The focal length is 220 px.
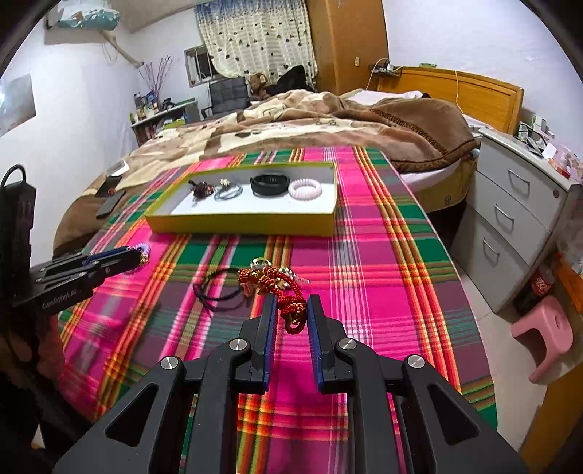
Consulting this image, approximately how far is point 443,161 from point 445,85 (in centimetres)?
88.6

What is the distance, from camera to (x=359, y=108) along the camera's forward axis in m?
1.11

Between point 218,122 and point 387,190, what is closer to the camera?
point 387,190

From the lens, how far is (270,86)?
2053 millimetres

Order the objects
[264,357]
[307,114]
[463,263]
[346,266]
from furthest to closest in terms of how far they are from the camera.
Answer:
[307,114], [463,263], [346,266], [264,357]

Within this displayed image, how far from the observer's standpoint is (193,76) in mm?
2002

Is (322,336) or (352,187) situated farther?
(352,187)

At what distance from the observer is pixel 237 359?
2.75 inches

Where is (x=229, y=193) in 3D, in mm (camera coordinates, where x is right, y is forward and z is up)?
(-101, 359, 85)

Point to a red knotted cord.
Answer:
[288, 303]

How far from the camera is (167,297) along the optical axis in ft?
0.70

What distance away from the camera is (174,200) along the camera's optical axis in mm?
362

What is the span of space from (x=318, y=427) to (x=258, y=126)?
1.15 meters

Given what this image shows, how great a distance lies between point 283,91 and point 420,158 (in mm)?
2069

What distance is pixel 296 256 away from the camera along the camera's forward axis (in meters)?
0.24

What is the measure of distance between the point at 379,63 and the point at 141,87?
8.804ft

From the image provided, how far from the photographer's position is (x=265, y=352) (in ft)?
0.25

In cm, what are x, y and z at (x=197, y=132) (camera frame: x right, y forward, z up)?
(-54.9, 112.8, 66.0)
